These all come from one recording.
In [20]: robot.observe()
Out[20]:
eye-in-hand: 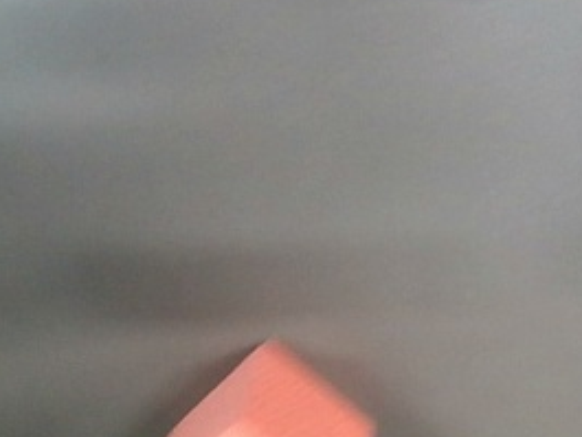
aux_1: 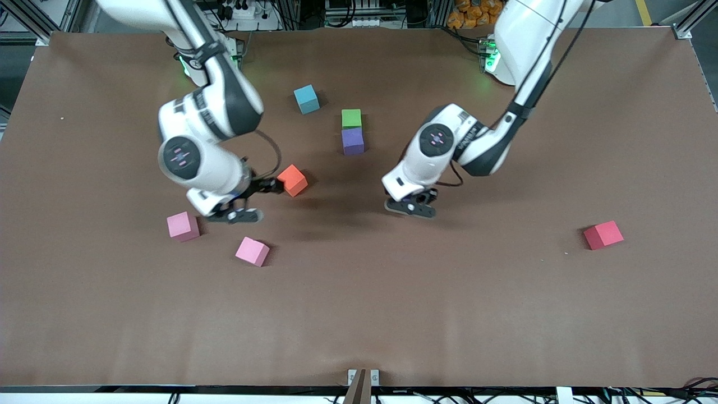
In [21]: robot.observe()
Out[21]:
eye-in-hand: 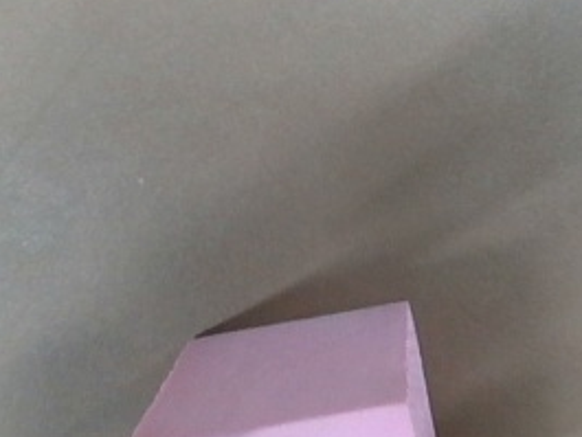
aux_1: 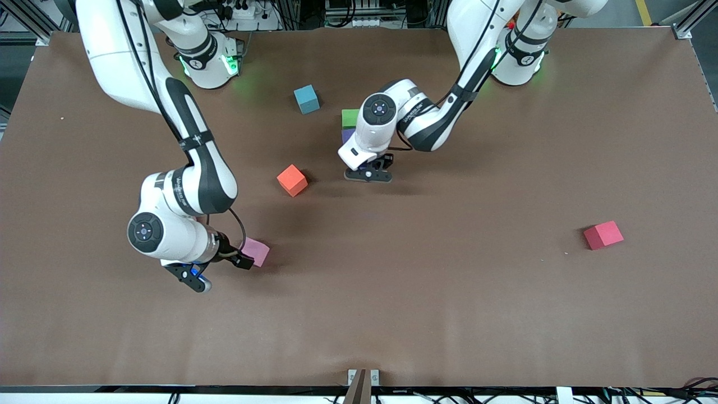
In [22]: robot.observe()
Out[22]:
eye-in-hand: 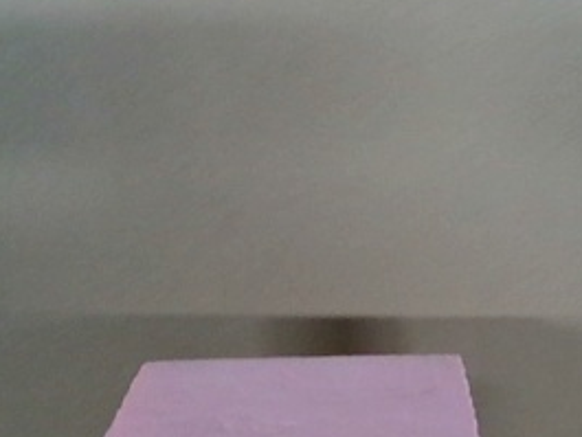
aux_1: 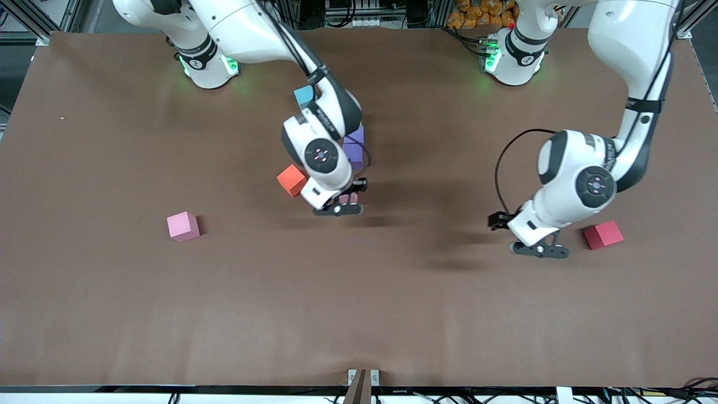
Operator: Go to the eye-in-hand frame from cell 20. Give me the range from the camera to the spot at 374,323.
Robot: Around 34.1 centimeters.
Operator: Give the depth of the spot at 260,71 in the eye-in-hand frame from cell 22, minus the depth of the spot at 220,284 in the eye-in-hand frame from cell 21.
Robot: -4.9 centimeters.
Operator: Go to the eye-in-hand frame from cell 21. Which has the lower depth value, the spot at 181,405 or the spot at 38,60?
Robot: The spot at 181,405.
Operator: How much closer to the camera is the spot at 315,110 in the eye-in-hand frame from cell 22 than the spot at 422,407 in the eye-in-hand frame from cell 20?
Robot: 16.0 centimeters.
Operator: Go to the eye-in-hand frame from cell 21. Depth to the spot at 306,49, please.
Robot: Around 21.8 centimeters.
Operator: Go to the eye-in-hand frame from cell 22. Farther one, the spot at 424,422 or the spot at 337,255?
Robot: The spot at 337,255.
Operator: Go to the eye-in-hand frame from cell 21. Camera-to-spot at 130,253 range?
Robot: Around 23.9 centimeters.
